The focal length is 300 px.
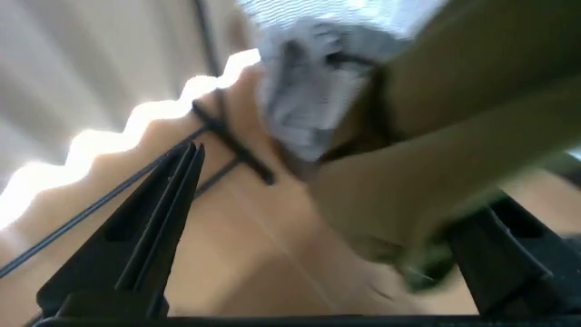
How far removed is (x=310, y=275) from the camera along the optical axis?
0.757 meters

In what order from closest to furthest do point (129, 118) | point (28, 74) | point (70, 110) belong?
point (28, 74) < point (70, 110) < point (129, 118)

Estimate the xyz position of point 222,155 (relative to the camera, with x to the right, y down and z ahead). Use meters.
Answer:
(-0.194, -0.019, 0.900)

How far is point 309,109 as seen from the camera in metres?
0.507

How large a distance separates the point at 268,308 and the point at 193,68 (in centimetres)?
73.4

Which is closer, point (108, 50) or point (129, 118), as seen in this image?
point (108, 50)

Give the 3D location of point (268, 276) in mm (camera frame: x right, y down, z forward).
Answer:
(-46, 291, 748)

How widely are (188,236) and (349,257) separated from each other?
1.406 ft

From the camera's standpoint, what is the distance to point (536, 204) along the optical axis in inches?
33.61

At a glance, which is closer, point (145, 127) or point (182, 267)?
point (182, 267)

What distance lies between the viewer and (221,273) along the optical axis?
0.745m

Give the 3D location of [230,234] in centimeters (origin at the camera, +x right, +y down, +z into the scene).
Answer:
(-15.1, 19.5, 79.1)

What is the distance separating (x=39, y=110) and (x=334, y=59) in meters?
0.721

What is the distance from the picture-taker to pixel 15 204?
2.605ft

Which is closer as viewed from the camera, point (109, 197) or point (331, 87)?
point (331, 87)

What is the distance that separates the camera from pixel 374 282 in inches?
29.89

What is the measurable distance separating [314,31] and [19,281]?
2.891ft

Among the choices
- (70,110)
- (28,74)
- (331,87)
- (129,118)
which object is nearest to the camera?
(331,87)

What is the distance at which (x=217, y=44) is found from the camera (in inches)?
37.30

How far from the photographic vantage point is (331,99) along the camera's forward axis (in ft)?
1.730

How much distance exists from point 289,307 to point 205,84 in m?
0.730

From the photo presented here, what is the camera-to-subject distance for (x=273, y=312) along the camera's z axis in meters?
0.706

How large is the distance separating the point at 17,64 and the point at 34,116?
0.467 feet
